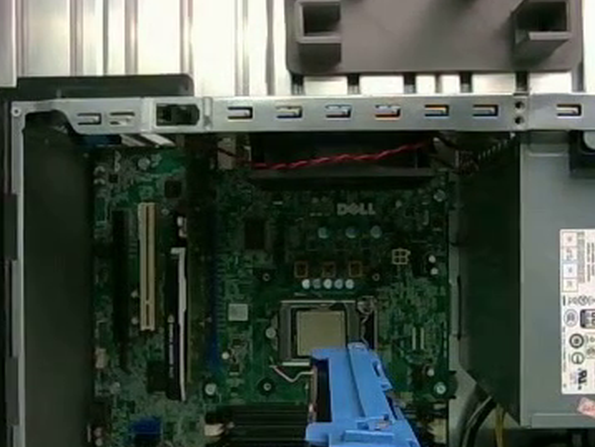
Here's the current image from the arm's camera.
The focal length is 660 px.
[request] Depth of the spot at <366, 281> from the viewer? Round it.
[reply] 45 centimetres.
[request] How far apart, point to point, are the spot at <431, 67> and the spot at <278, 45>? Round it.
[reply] 11 centimetres.
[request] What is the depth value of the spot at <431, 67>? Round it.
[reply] 46 centimetres.
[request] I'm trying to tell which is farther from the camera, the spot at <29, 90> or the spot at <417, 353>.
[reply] The spot at <417, 353>.
